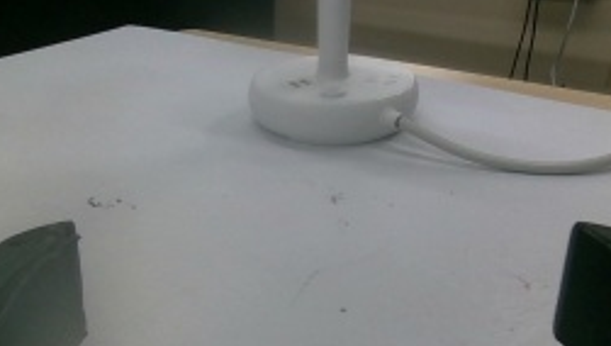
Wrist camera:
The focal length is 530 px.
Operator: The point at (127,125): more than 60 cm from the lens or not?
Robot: no
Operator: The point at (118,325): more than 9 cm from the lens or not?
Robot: yes
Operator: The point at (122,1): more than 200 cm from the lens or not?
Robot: no
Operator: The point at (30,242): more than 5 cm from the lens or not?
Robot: yes
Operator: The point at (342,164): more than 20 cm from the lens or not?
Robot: yes
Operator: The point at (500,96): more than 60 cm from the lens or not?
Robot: no
